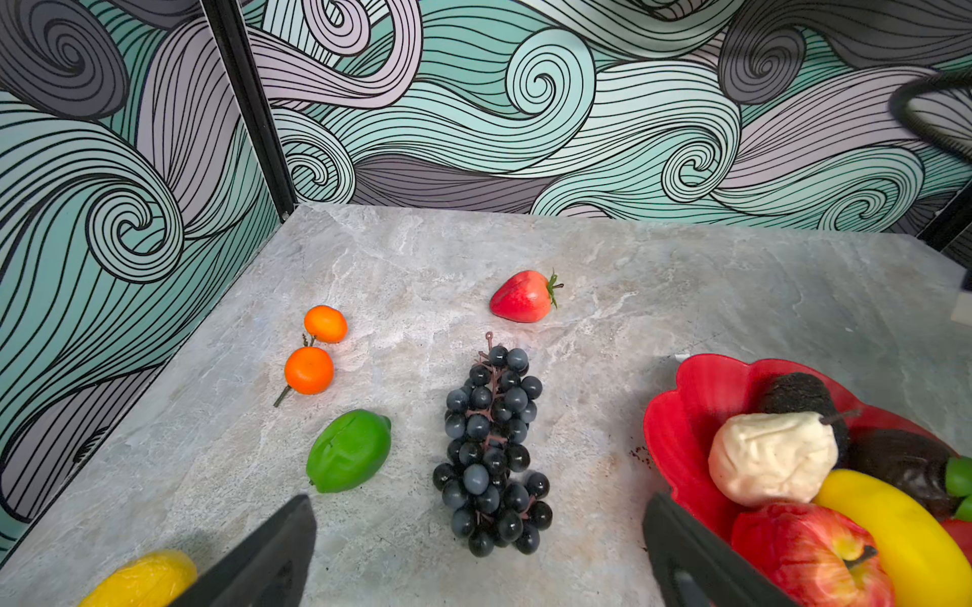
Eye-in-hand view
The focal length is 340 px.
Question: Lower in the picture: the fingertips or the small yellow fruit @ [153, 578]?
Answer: the small yellow fruit @ [153, 578]

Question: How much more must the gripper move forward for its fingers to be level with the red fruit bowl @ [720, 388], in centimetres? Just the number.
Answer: 18.9

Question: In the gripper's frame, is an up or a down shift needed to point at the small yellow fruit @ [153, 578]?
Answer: down

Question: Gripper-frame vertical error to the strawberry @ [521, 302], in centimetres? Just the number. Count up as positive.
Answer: -8.2

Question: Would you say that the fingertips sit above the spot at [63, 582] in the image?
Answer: yes

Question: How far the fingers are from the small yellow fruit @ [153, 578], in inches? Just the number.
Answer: 9.0

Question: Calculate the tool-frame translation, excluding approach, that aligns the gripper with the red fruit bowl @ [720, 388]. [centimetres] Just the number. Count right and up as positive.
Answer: (+22.5, -11.6)

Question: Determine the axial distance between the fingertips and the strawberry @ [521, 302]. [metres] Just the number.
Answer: 0.291

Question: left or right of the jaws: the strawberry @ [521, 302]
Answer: right

